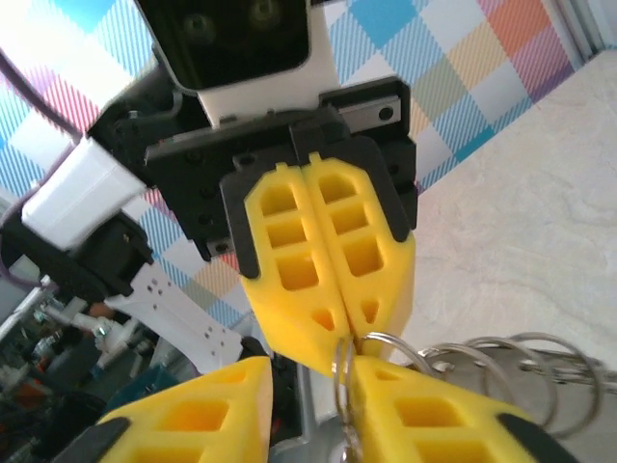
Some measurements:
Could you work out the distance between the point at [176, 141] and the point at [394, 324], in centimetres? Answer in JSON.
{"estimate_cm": 9.6}

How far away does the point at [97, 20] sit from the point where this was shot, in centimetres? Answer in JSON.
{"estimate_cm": 61.9}

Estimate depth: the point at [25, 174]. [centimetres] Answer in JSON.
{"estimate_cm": 73.0}

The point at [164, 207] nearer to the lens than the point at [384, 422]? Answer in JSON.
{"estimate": false}

